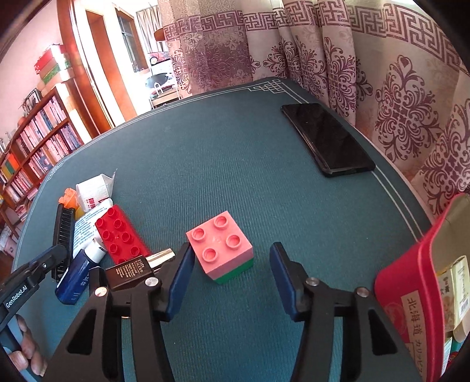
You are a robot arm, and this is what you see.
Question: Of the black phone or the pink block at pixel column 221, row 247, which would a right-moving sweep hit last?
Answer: The black phone

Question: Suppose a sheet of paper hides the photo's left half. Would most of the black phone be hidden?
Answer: No

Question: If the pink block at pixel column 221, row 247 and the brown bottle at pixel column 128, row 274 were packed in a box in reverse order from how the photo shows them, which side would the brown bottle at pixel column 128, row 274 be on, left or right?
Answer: Right

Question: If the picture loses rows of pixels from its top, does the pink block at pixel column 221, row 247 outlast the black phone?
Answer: Yes

